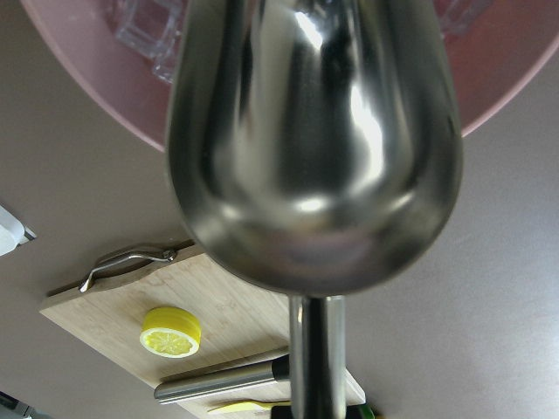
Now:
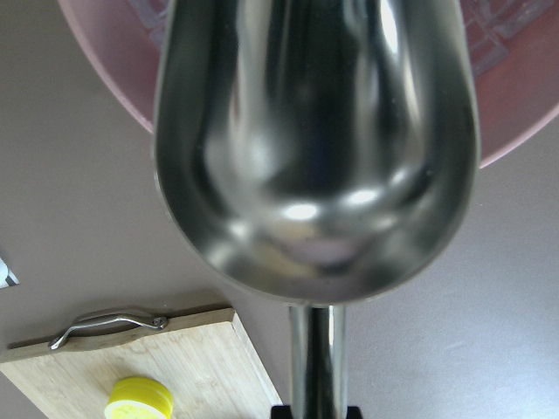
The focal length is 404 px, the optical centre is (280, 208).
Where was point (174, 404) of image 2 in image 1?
[201, 327]
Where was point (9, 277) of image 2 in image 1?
[26, 232]
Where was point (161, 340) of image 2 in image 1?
[173, 271]
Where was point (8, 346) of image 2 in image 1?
[46, 295]
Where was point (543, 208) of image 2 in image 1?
[536, 77]
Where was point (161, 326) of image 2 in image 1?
[170, 258]
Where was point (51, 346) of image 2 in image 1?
[80, 290]
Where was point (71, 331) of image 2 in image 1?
[93, 273]
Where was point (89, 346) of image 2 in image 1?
[112, 284]
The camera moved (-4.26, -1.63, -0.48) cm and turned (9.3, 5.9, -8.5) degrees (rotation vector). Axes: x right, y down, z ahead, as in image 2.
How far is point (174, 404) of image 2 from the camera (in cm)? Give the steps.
Match in image 1: (201, 327)
Lens distortion: small
Corrected for the turn = (201, 327) rotated by (-9.3, -5.9, 8.5) degrees = (127, 389)
Parallax in x = 127 − 174 = -47 px
Pixels from centre = 127 − 280 = -153 px
Depth = (focal length × move right − pixels from centre × move ahead) ÷ parallax = (404 × (-4.26) − (-153) × (-0.48)) ÷ (-47) = (-1721.04 − 73.44) ÷ (-47) = -1794.48 ÷ (-47) = 38.2 cm
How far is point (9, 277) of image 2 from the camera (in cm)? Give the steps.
Match in image 1: (26, 232)
Lens distortion: small
Corrected for the turn = (26, 232) rotated by (-9.3, -5.9, 8.5) degrees = (-47, 258)
Parallax in x = -47 − 9 = -56 px
Pixels from centre = -47 − 280 = -327 px
Depth = (focal length × move right − pixels from centre × move ahead) ÷ parallax = (404 × (-4.26) − (-327) × (-0.48)) ÷ (-56) = (-1721.04 − 156.96) ÷ (-56) = -1878 ÷ (-56) = 33.5 cm
